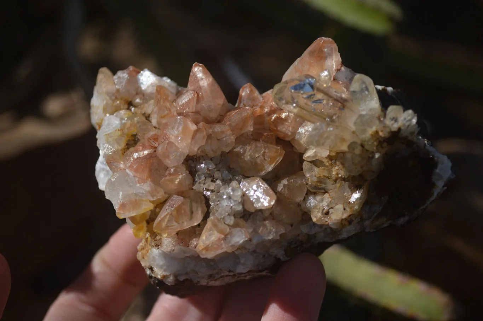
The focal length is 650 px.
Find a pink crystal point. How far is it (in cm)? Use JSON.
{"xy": [316, 59], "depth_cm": 18.5}
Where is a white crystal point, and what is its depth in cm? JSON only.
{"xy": [103, 97], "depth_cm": 20.3}
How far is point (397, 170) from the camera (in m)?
0.18
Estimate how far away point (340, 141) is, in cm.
17.3
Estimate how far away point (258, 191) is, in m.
0.18
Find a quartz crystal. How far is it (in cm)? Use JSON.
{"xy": [255, 168], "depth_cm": 18.4}
